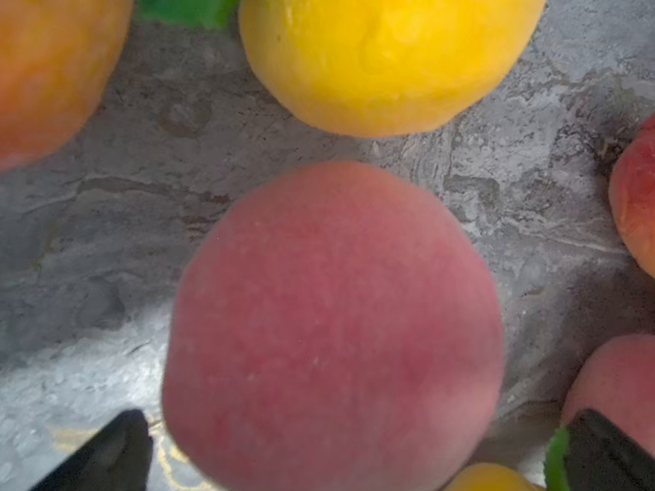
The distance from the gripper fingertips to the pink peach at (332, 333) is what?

0.03 m.

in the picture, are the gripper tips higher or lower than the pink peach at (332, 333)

Lower.

